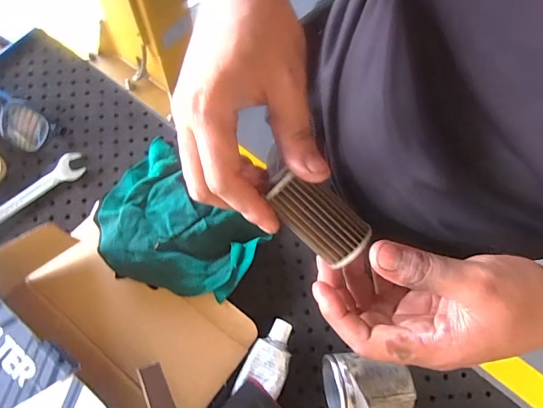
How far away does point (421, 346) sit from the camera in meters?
0.229

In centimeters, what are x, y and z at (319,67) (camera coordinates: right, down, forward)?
(5.0, -14.4, 41.4)

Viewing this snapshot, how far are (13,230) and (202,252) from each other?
18.3cm

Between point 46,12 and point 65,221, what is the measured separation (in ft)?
4.436

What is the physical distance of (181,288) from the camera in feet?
1.079

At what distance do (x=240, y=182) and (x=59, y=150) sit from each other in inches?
10.10

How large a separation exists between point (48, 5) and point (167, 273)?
144.2 centimetres

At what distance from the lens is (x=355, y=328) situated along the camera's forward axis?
24.1 centimetres

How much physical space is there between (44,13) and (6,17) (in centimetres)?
12.6

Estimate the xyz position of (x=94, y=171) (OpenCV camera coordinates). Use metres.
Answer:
(-0.178, -0.032, 0.379)

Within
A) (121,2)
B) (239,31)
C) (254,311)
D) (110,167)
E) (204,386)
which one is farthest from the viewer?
(121,2)

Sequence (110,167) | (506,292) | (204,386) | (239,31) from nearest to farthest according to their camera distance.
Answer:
1. (239,31)
2. (506,292)
3. (204,386)
4. (110,167)

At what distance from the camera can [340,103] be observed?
1.307 ft

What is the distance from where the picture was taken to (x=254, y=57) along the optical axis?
20.5 cm

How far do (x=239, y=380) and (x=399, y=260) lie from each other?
168mm

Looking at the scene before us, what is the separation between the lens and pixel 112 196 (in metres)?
0.354

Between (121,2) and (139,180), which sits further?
(121,2)

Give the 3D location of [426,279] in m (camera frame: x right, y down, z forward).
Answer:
(0.087, 0.043, 0.225)

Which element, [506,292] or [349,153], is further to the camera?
[349,153]

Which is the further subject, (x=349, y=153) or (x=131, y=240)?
(x=349, y=153)

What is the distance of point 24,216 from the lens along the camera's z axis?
356 millimetres

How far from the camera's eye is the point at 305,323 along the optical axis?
346 mm

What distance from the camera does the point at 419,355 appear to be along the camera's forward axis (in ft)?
0.751
